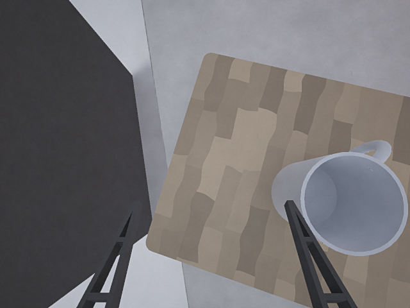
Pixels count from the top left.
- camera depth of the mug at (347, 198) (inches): 8.7
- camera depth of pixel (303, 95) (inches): 10.4
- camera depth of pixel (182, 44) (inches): 11.4
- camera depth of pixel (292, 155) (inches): 10.0
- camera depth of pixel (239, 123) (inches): 10.5
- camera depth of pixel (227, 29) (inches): 11.3
